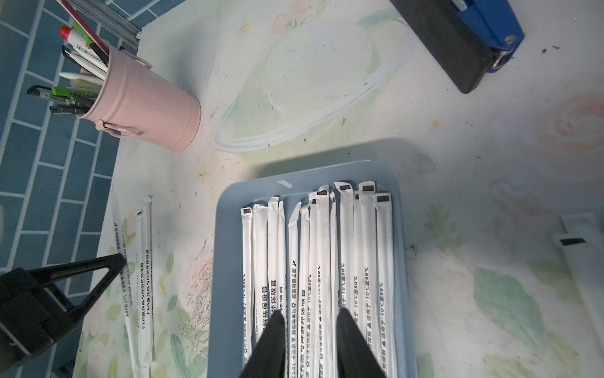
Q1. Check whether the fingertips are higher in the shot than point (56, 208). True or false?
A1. False.

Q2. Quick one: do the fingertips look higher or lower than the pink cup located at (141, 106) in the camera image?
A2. Lower.

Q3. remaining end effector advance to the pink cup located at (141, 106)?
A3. 0.227 metres.

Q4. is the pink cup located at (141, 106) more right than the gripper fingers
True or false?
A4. False.

